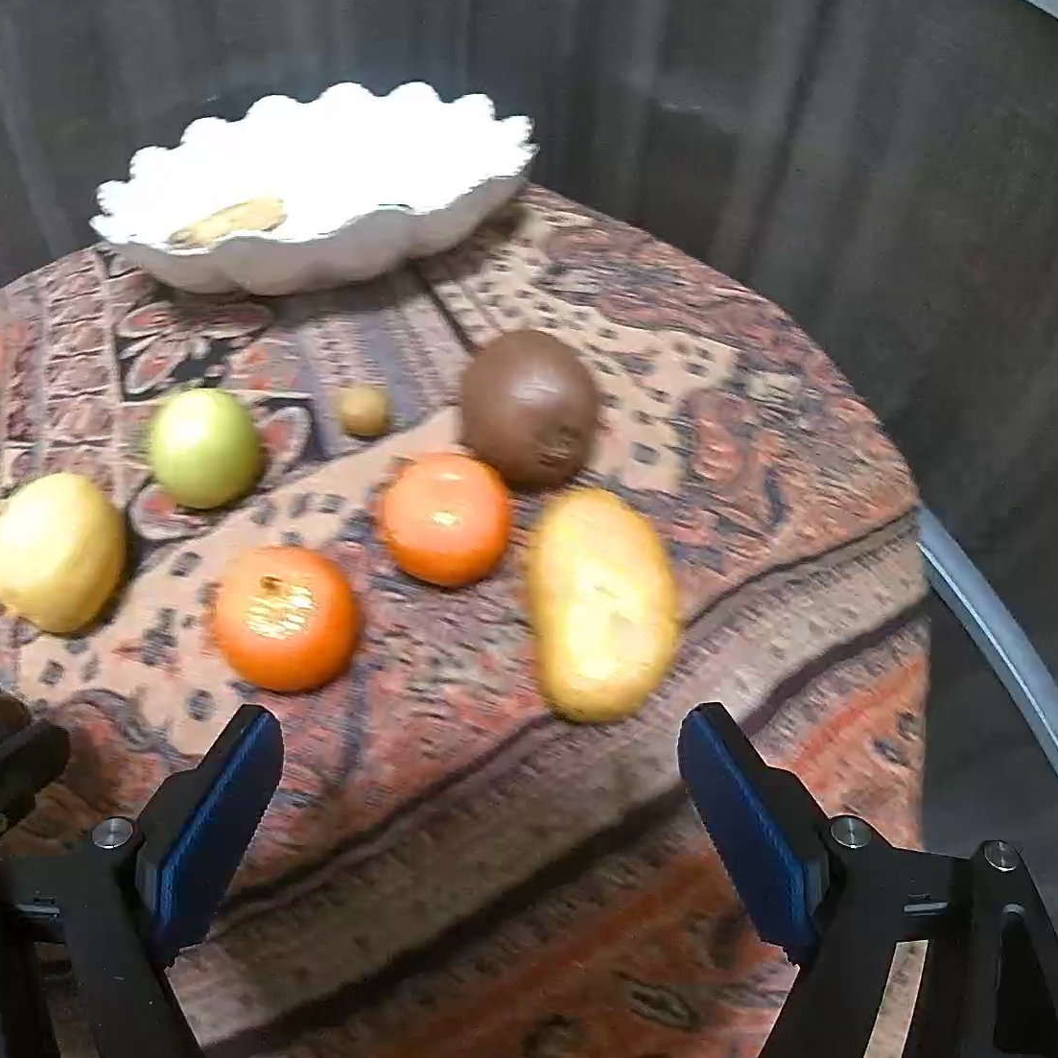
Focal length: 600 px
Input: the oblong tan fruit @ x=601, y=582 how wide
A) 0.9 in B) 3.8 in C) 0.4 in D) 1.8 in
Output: D
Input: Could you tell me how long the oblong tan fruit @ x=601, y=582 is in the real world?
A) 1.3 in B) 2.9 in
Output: B
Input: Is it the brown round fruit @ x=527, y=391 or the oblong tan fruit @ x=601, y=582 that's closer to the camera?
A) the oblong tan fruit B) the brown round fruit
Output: A
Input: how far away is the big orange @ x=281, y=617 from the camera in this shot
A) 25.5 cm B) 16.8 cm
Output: B
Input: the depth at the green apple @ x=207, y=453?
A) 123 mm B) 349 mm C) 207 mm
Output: C
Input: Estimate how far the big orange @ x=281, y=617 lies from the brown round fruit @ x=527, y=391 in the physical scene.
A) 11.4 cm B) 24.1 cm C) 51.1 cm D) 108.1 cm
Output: A
